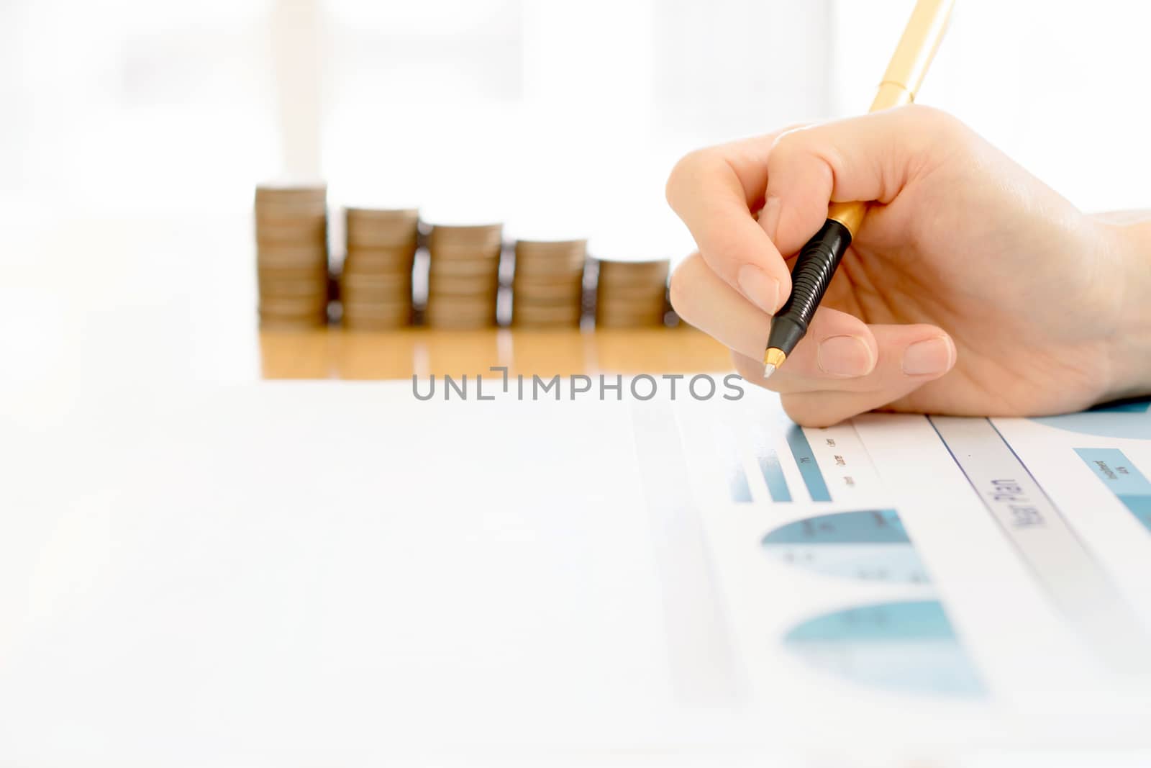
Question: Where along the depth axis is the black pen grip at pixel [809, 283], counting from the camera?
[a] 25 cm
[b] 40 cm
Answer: [b] 40 cm

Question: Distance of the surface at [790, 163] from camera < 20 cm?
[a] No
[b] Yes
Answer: [a] No

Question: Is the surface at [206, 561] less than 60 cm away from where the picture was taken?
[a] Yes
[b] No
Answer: [a] Yes

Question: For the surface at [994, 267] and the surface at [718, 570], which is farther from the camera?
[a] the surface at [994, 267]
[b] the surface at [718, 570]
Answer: [a] the surface at [994, 267]

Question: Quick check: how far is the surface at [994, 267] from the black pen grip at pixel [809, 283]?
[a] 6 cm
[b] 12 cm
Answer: [a] 6 cm

